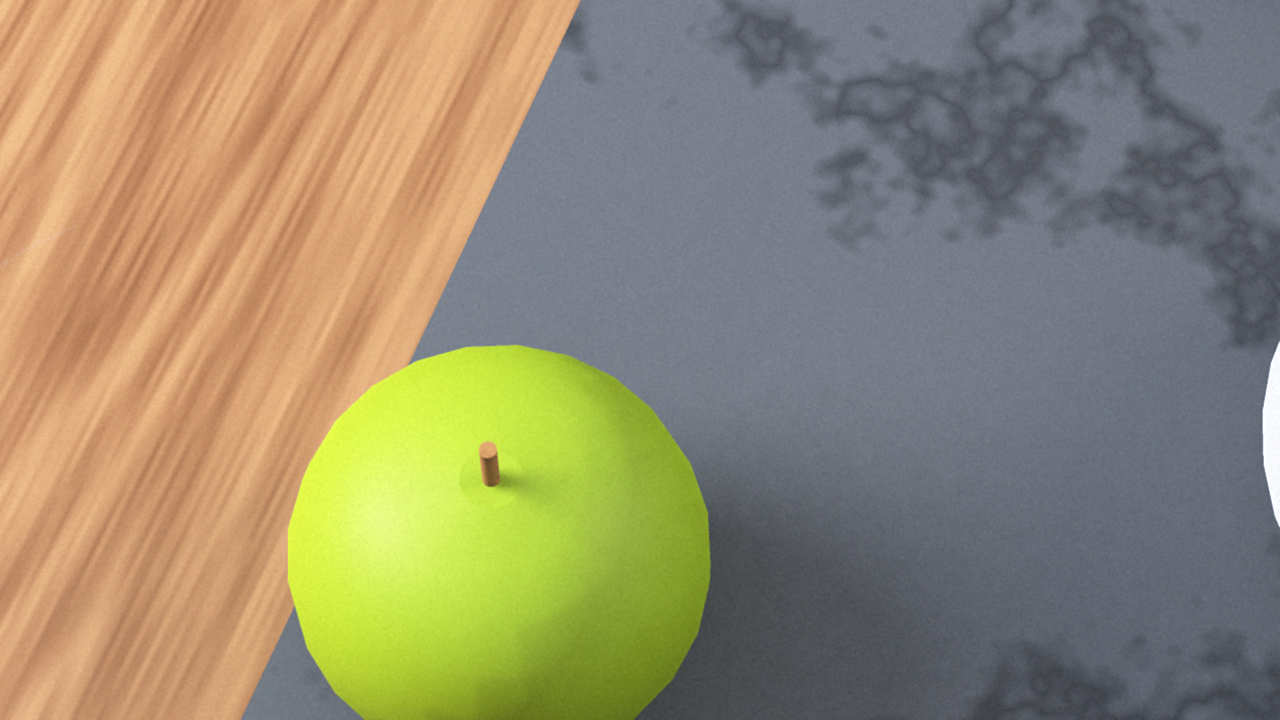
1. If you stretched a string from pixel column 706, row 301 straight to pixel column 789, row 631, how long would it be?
Around 5.8 cm
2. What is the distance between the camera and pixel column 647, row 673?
Around 46.7 cm
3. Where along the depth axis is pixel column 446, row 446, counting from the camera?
Around 45.9 cm
